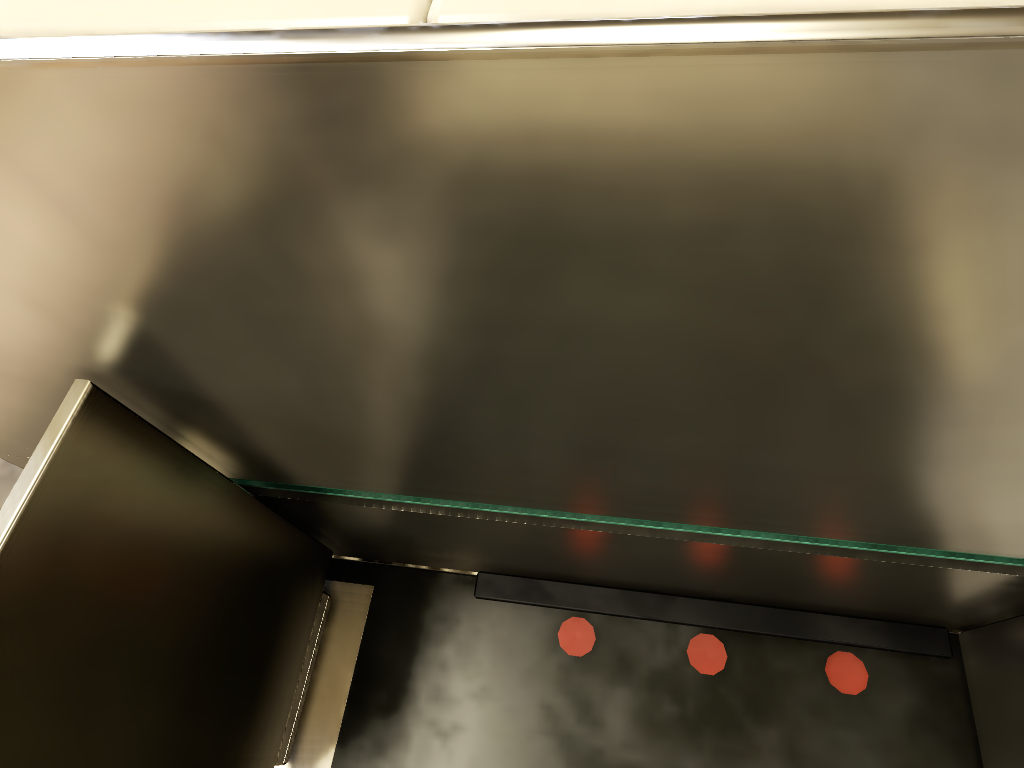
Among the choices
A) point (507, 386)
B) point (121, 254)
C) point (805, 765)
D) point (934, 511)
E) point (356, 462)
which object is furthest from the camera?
point (805, 765)

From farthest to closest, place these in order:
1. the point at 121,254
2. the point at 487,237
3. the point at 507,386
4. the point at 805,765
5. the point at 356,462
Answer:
1. the point at 805,765
2. the point at 356,462
3. the point at 507,386
4. the point at 121,254
5. the point at 487,237

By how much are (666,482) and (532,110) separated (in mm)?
168

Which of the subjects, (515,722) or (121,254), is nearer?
(121,254)

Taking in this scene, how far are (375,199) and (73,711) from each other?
21.9 centimetres

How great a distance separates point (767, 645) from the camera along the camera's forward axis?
381 millimetres

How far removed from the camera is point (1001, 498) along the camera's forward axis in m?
0.207

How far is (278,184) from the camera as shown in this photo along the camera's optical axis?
124 mm

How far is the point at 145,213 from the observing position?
13.8 centimetres

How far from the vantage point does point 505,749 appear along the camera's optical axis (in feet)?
1.212

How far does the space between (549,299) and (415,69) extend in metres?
0.061

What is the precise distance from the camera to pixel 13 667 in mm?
194

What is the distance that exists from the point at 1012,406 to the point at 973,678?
287 millimetres

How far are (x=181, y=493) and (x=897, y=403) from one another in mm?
267

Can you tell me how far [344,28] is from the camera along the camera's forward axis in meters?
0.097

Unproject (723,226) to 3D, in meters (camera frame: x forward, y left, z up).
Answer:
(0.118, -0.040, 0.030)

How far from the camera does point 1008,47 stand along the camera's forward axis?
0.082 metres

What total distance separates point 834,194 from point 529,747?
0.363 meters

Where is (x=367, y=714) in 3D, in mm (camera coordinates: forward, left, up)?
(387, 90, -206)

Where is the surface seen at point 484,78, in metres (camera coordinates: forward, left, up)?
(0.097, 0.004, 0.048)

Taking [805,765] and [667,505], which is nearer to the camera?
[667,505]

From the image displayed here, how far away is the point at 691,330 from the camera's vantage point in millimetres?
148

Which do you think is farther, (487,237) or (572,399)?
(572,399)
